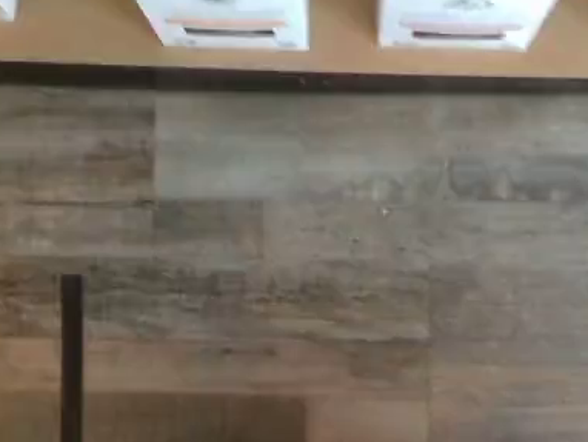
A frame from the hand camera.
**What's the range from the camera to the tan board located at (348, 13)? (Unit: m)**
Roughly 0.777 m.

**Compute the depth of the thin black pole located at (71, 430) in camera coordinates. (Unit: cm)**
Roughly 81.3 cm.

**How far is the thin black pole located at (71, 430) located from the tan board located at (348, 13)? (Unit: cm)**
Roughly 42.9 cm.

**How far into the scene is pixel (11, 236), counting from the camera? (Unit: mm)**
Roughly 840 mm.

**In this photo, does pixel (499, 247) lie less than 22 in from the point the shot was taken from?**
Nope.

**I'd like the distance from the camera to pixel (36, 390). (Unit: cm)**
Roughly 82.0 cm.

